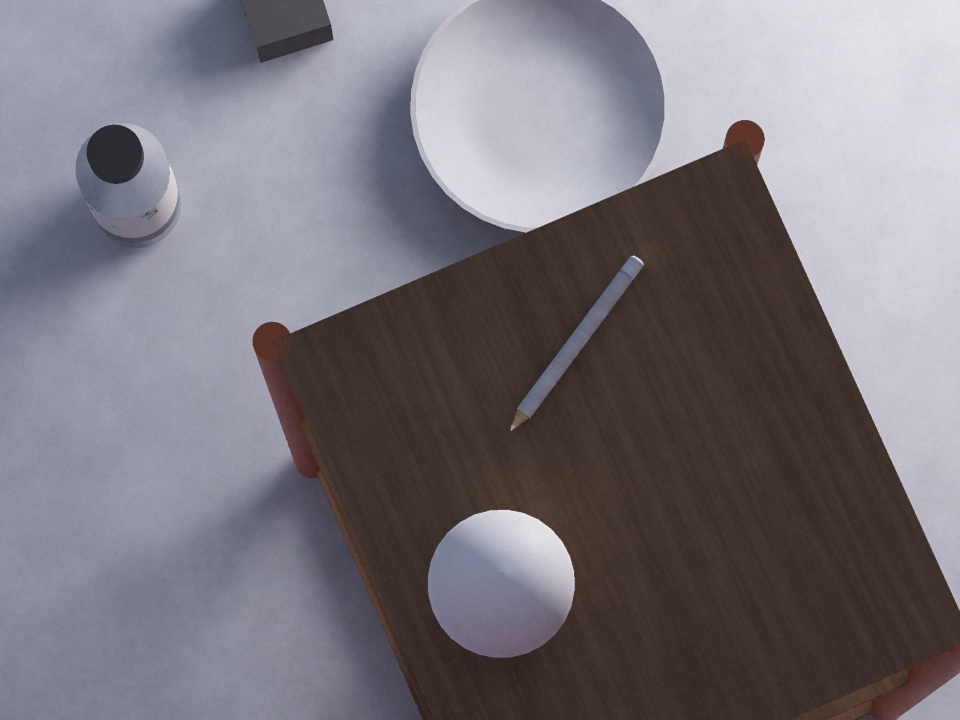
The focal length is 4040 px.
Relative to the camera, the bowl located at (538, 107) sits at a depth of 2.32 metres.
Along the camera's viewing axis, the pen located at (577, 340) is 1.87 metres out.
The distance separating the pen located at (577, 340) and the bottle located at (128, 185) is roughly 0.41 metres.
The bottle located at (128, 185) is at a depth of 2.20 metres.
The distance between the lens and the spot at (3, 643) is 2.28 metres.
